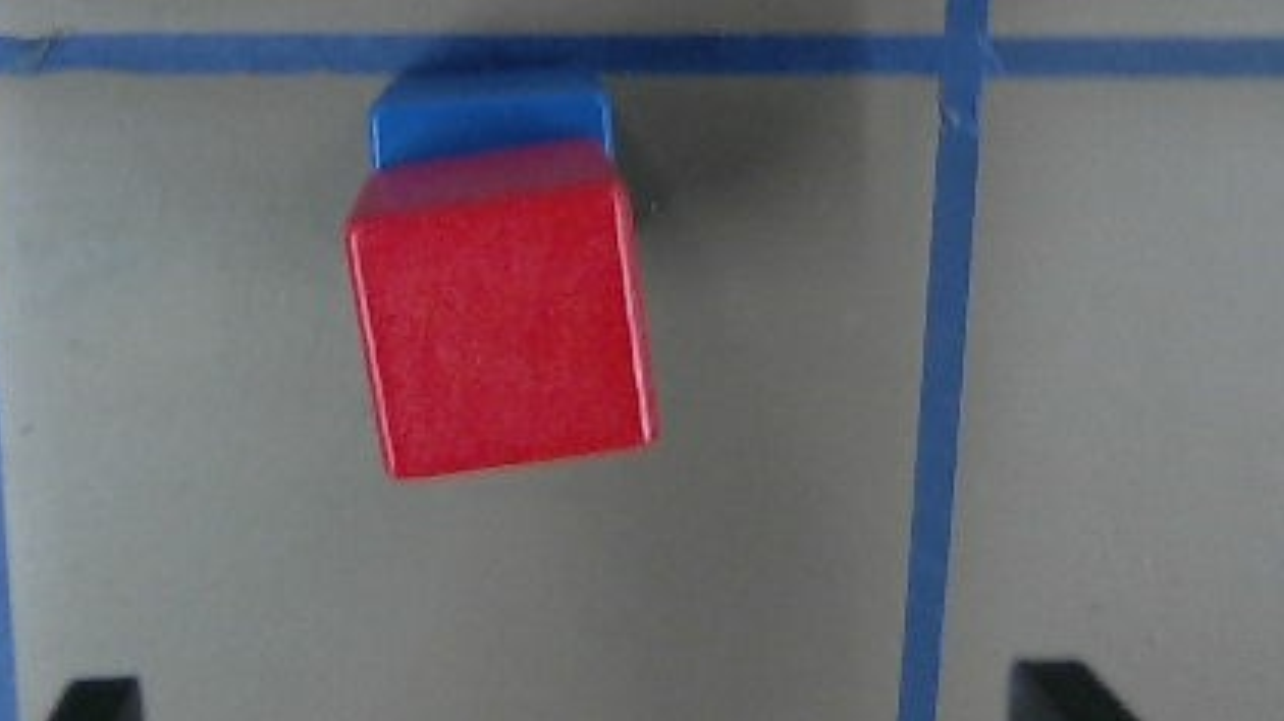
- Would the blue block at 426,117 have a bigger row number than the red block at 493,261 in an image array where row 0 is the top?
= no
- Cutting the print down the middle and keeping only the right piece, would you still have most of the blue block at 426,117?
= no
- Reading the image from its top edge downward, does the red block at 493,261 come after the blue block at 426,117?
= yes
